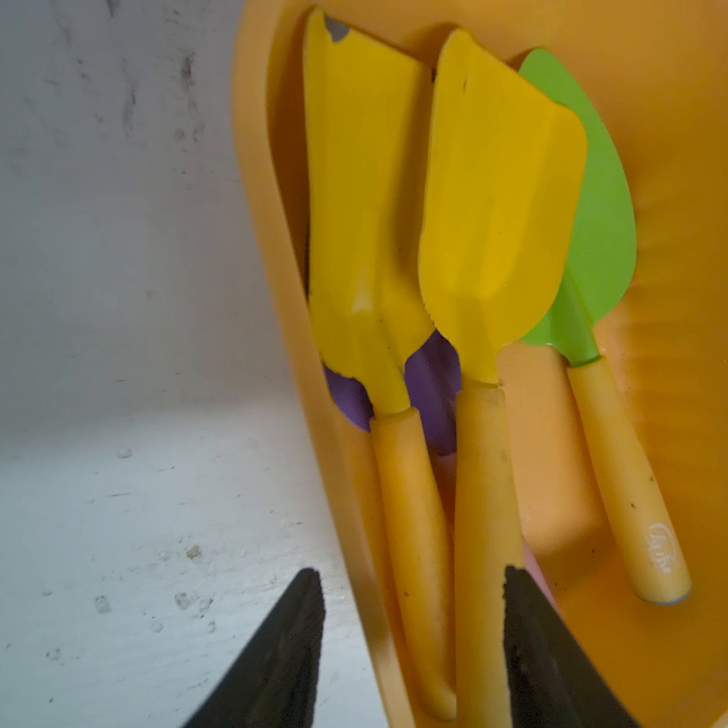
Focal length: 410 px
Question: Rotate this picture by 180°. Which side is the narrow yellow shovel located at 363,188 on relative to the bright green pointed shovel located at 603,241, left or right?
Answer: right

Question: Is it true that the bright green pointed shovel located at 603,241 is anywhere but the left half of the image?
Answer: yes

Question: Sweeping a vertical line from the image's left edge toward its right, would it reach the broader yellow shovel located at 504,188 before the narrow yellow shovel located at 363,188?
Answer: no

